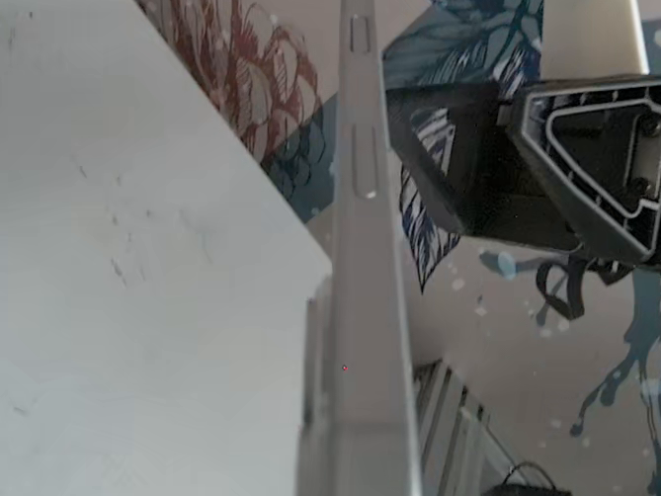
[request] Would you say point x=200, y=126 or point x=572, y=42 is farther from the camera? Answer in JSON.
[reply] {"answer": "point x=200, y=126"}
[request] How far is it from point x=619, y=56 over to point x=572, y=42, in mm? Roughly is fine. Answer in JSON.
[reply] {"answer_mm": 21}
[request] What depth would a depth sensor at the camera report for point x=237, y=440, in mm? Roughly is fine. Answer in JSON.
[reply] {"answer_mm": 491}
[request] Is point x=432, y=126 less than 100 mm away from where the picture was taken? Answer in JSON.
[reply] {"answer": false}
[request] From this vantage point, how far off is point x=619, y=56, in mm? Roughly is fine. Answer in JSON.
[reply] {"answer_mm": 272}
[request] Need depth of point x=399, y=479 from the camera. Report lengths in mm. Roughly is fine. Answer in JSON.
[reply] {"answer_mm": 61}
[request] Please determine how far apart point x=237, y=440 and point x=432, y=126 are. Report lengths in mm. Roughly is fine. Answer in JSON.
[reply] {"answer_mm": 299}
